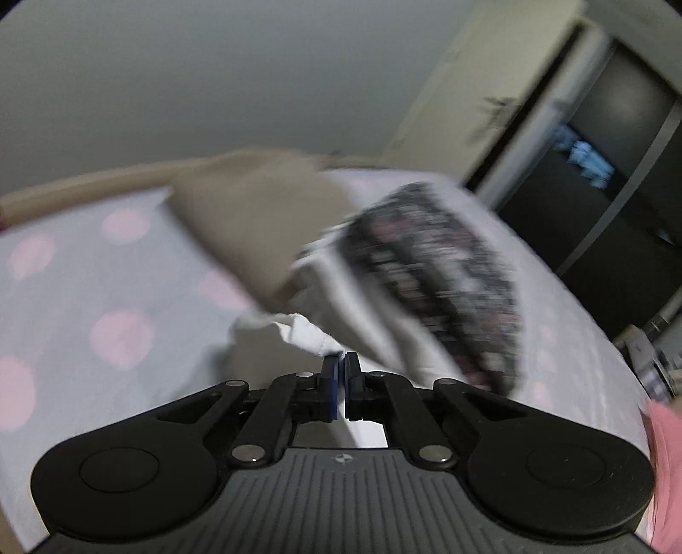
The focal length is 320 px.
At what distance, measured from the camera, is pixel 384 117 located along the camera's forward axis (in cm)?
188.3

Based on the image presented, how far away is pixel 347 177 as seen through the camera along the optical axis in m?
0.777

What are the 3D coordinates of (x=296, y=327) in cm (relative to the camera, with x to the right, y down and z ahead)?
(-2.4, 2.1, 16.8)

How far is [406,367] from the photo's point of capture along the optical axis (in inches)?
10.96

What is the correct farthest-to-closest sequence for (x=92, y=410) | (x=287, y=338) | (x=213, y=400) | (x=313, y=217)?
(x=313, y=217) → (x=92, y=410) → (x=287, y=338) → (x=213, y=400)

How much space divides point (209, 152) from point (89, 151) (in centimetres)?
57.4

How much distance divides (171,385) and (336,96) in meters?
1.649

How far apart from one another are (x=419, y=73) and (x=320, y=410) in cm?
220.6

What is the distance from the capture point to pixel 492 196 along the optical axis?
79.37 inches

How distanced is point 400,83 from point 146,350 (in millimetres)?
2019

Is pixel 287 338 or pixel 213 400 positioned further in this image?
pixel 287 338

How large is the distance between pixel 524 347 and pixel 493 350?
461mm

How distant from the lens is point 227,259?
360 mm

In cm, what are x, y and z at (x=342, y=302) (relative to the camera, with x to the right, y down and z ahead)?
(0.0, 1.3, 28.2)

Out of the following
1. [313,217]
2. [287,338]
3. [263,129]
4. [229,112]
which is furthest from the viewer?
[263,129]

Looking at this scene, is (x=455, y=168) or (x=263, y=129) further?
(x=455, y=168)

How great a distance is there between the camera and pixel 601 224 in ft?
5.330

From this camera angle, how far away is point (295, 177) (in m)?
0.456

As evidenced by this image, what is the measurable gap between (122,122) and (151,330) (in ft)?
3.402

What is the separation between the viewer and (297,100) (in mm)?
1336

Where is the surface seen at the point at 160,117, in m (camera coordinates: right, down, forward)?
(-0.696, -0.650, 0.938)

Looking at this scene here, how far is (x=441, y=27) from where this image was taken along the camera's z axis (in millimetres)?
1398

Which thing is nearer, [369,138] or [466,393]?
[466,393]
